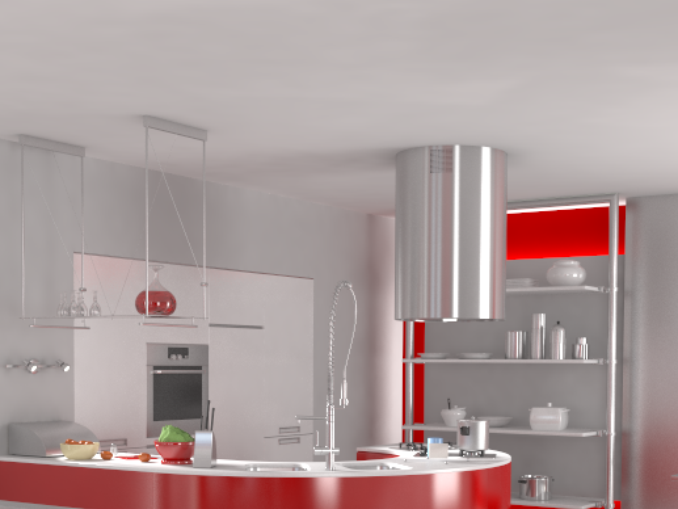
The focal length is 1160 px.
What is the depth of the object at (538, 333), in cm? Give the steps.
Edges: (538, 312), (537, 359)
Physical size ≈ 33.9 cm
Size in pixels = √((538 - 537)² + (359 - 312)²) = 47 px
Distance = focal length · physical size / size in pixels = 1160 · 33.9 / 47 = 836.7 cm
